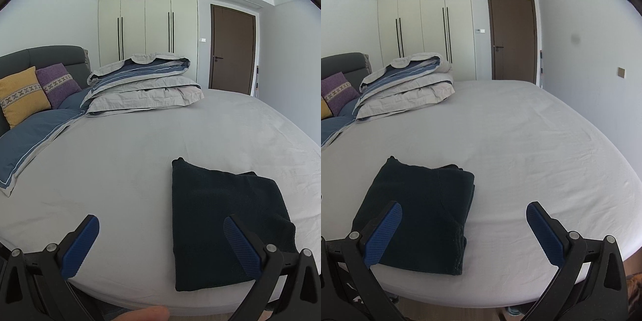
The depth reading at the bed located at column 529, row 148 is 479 mm.
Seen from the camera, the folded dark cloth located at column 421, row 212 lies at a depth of 284 mm.
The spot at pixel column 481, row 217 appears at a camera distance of 301 mm.
